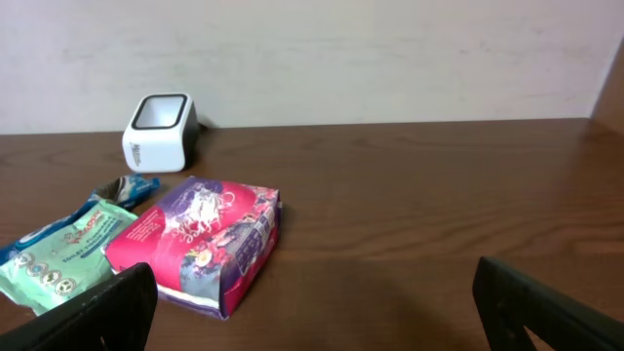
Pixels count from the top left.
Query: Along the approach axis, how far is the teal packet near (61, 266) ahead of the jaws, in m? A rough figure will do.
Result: 0.14
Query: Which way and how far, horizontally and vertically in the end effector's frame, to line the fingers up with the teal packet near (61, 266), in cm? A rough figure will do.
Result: 22 left, 12 down
